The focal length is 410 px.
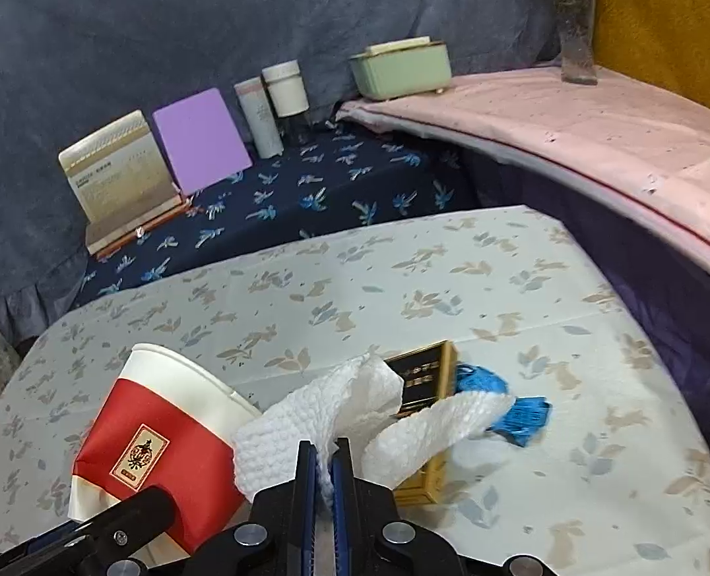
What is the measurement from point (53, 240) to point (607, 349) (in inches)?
38.56

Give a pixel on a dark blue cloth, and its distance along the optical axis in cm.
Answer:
(309,200), 62.7 cm

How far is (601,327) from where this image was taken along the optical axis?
0.819ft

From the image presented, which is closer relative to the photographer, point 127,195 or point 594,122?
point 594,122

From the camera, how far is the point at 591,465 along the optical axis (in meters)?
0.174

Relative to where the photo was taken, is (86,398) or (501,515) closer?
(501,515)

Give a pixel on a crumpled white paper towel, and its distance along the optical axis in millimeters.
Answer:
(315,418), 126 millimeters

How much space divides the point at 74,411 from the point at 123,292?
203mm

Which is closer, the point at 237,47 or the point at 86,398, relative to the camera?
the point at 86,398

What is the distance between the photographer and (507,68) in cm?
97.7

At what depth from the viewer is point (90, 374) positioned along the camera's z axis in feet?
1.139

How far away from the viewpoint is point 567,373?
227 mm

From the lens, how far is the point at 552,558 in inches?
5.56

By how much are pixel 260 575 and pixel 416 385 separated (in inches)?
6.19

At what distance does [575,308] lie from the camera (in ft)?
0.887

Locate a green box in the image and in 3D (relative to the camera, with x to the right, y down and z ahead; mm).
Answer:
(401, 68), at (101, -455, 754)

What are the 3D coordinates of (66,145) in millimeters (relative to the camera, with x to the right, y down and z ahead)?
(-607, -340, 689)

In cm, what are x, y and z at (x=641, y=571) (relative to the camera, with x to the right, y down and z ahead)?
(13.8, 12.1, 11.9)

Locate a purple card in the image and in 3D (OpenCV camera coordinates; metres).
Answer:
(200, 141), at (-0.330, -0.335, 0.820)

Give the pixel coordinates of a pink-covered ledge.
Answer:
(652, 154)

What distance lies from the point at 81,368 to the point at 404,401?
0.353 meters

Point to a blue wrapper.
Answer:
(513, 411)

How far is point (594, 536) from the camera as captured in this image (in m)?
0.143
